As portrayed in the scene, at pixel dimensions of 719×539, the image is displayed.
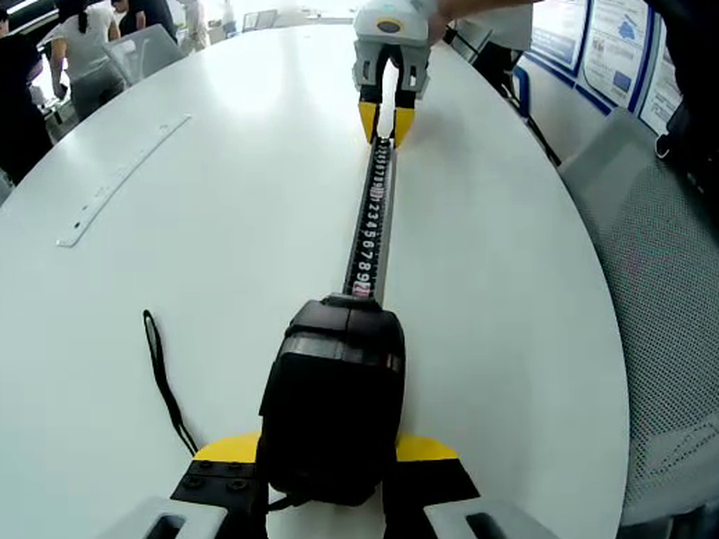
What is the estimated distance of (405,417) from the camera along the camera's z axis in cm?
15.1

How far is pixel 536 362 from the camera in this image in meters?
0.172

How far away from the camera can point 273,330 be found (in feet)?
0.588

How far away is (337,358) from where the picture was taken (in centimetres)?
7.8

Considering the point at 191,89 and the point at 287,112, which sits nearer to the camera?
the point at 287,112

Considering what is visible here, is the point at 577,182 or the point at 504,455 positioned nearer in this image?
the point at 504,455

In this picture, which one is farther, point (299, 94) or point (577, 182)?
point (299, 94)

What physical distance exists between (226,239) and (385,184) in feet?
0.481

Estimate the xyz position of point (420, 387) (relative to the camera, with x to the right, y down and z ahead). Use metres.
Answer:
(0.037, 0.069, 0.162)

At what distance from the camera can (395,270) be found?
211mm

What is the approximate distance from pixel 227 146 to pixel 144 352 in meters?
0.263

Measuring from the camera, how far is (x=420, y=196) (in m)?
0.262

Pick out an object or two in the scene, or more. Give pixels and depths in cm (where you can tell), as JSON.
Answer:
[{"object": "grey mesh chair", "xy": [689, 299]}, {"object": "blade", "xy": [370, 223], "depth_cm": 22.8}, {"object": "tape measure", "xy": [331, 403], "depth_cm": 7.6}]

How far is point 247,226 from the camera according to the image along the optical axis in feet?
0.762

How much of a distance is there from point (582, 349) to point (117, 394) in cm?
35.2

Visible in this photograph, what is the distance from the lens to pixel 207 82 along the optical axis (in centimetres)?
51.4

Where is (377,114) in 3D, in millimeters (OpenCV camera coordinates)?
(22, -172, 292)

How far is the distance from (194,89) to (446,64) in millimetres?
630
